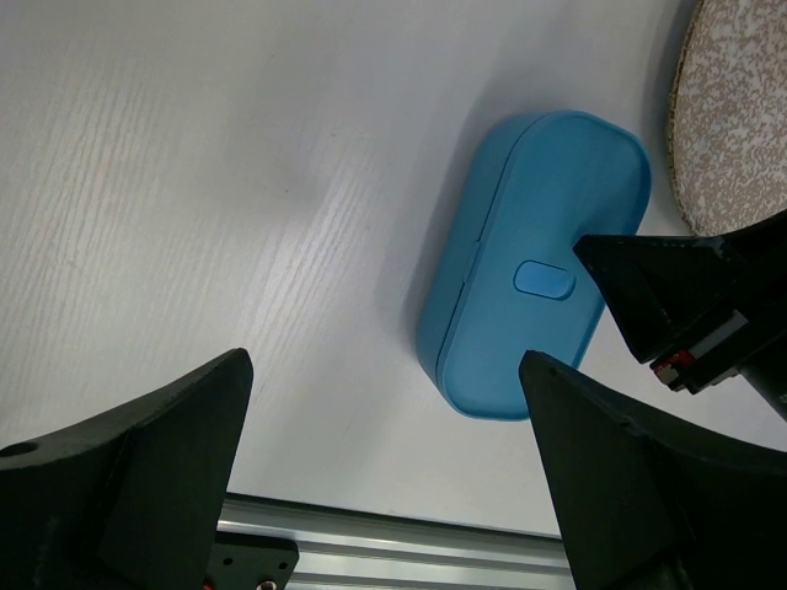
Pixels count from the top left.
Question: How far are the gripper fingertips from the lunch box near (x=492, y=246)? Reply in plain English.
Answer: 13.7 cm away.

